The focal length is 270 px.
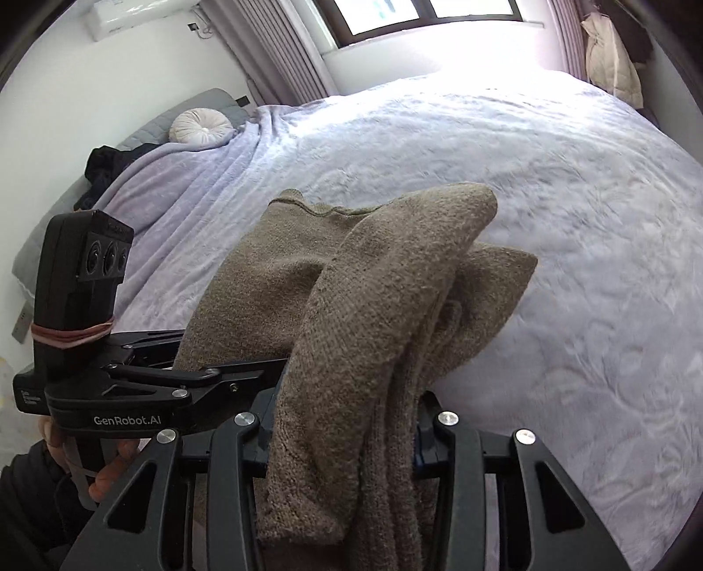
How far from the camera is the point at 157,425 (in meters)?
0.087

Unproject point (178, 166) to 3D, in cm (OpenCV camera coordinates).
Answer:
(-60.2, -48.1, 75.2)

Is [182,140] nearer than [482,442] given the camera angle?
No

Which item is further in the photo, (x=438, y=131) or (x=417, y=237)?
(x=438, y=131)

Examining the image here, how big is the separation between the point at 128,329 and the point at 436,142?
0.727 metres

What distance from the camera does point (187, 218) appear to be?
698 mm

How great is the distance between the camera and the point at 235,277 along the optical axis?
173 millimetres

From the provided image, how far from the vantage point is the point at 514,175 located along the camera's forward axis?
0.271 metres

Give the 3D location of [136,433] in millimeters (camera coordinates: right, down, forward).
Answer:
(-92, 59, 81)

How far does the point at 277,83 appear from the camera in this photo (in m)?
1.561

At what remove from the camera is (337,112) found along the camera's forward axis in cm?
94.6

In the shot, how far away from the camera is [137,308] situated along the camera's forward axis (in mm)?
495

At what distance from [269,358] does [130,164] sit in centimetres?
103.8

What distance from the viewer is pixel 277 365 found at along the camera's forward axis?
0.137 metres

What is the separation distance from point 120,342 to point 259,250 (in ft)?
0.412

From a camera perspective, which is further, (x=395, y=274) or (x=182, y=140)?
(x=182, y=140)

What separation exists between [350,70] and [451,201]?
199.1 cm

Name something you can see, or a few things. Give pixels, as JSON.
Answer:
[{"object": "bed", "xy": [571, 185]}, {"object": "window", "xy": [421, 17]}]
